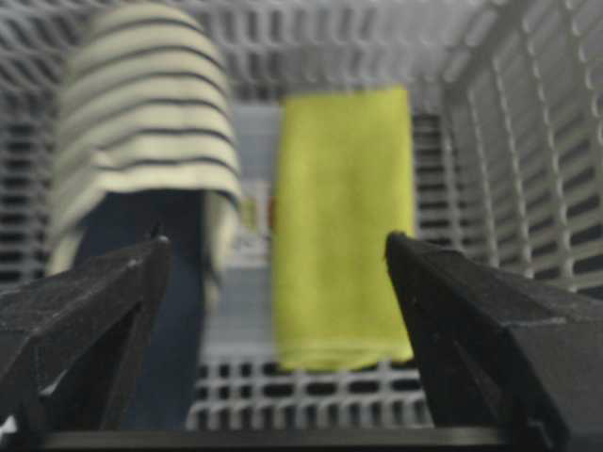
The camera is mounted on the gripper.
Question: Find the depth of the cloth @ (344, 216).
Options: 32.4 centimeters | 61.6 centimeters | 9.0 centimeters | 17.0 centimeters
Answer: 32.4 centimeters

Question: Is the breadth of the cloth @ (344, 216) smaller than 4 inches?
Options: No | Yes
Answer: Yes

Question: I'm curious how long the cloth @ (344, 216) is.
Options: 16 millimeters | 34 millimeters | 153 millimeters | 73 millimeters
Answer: 153 millimeters

